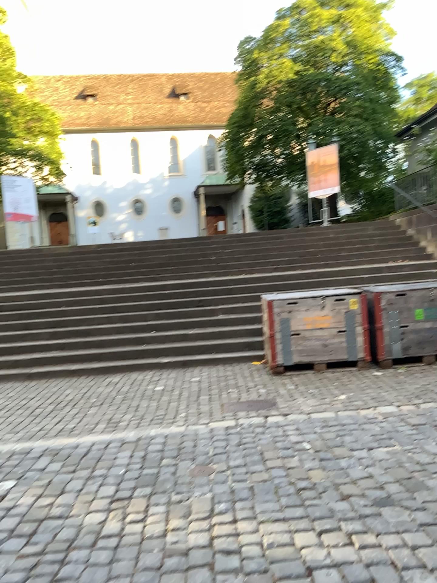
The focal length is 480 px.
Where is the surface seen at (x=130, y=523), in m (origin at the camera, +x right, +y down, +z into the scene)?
(-0.50, 1.35, 2.74)

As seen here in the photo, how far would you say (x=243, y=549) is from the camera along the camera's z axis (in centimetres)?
236

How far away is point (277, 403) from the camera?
4.98 metres

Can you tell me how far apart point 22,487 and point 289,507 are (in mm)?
1865

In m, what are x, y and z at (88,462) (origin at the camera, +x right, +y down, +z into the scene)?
(-1.01, 1.38, 3.78)

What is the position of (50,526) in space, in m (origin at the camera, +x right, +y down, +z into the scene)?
(-0.97, 1.39, 2.80)

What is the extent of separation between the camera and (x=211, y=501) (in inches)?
116

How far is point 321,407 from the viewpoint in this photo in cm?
468

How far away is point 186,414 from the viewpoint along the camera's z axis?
489cm

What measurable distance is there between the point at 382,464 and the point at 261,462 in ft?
2.74

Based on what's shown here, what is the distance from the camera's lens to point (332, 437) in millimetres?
3885

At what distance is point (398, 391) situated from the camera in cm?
487

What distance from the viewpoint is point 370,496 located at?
2824 mm

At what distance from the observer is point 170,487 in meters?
3.21
